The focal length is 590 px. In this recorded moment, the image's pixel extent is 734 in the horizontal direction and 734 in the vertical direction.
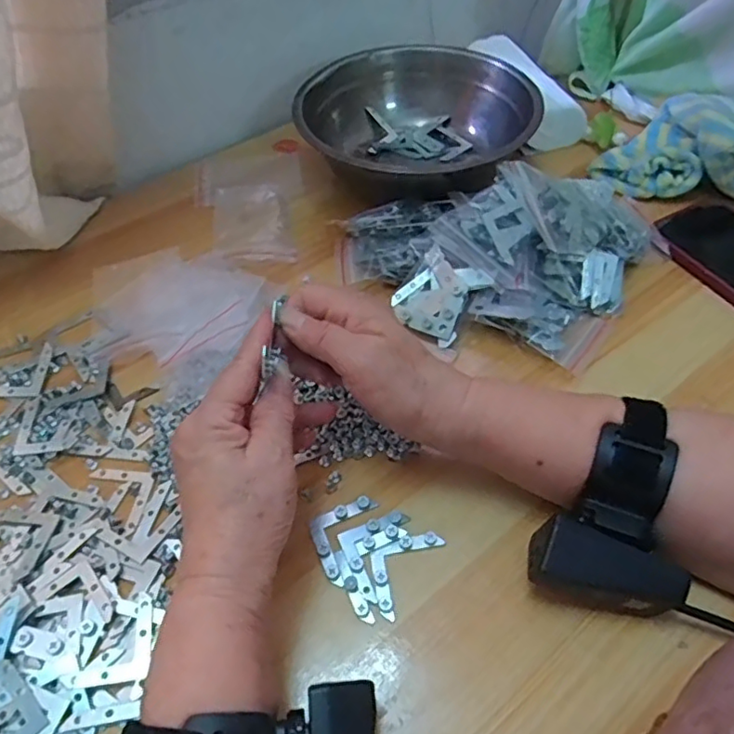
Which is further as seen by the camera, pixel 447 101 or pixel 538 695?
pixel 447 101

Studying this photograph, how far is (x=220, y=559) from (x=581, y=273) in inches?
12.84

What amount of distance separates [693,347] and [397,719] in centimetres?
31.9

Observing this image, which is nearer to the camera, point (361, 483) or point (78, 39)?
point (361, 483)

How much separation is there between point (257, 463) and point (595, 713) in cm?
19.8

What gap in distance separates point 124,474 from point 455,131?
1.458ft

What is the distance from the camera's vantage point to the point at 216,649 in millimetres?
229

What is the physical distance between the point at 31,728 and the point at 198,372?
21.9 cm

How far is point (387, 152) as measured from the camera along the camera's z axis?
579 millimetres

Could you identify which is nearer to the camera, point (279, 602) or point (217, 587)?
point (217, 587)

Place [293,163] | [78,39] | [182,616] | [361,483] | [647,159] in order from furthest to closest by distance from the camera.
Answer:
[293,163], [647,159], [78,39], [361,483], [182,616]

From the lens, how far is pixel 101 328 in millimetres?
446

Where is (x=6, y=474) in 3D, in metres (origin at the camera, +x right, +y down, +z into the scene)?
(-0.229, 0.068, 0.373)

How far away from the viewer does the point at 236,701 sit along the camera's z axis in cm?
22.5

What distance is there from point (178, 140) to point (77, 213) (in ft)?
0.41

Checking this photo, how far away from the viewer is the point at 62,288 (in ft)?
1.58

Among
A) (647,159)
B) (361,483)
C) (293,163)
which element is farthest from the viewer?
(293,163)

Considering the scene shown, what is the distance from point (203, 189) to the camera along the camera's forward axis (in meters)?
0.56

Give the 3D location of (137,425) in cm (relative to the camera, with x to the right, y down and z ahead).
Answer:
(-15.3, 3.9, 39.0)

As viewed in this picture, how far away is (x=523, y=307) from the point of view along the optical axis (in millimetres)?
417

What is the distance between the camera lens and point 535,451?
11.66 inches

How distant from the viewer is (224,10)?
1.779 ft

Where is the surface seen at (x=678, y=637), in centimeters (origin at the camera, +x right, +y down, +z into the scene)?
(15.8, 13.7, 29.7)
